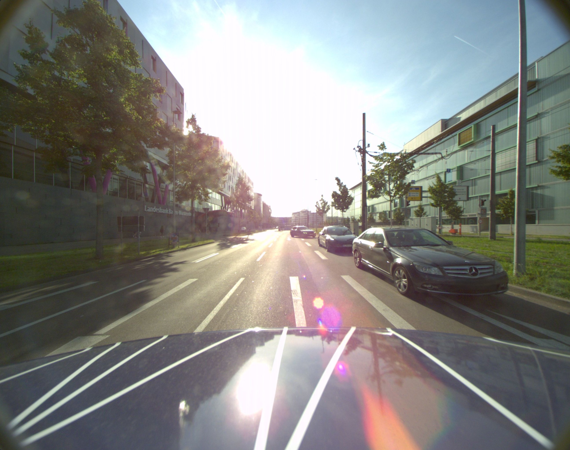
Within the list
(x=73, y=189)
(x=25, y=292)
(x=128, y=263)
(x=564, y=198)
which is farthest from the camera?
(x=564, y=198)

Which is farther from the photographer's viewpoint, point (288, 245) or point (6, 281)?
point (288, 245)

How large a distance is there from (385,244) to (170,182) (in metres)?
18.9

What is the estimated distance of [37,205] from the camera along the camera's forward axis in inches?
625

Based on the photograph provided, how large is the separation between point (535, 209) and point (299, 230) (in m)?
36.8

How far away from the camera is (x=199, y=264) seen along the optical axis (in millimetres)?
9118

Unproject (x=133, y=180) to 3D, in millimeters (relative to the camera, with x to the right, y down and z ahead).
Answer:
(-21160, -6426, 27793)

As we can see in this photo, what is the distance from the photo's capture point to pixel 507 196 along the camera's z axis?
29.3 metres

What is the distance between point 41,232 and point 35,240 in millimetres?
733

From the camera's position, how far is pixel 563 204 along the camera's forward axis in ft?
90.2

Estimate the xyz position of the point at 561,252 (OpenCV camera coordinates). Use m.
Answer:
(14.21, 1.31, 10.33)

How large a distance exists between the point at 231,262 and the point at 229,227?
61578 millimetres

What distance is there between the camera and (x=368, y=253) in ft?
19.2

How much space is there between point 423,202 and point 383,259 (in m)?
54.0

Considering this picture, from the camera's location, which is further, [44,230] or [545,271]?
[44,230]

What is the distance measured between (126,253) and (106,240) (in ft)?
40.3

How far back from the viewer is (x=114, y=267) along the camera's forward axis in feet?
28.0

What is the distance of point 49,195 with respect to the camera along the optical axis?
16725mm

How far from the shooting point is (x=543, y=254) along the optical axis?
386 inches

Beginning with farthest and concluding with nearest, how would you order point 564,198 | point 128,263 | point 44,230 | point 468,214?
point 468,214 > point 564,198 > point 44,230 > point 128,263

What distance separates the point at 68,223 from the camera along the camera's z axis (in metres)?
18.1

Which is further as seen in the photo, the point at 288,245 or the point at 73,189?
the point at 73,189

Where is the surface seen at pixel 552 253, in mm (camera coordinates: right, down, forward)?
(12994, 1303, 9758)
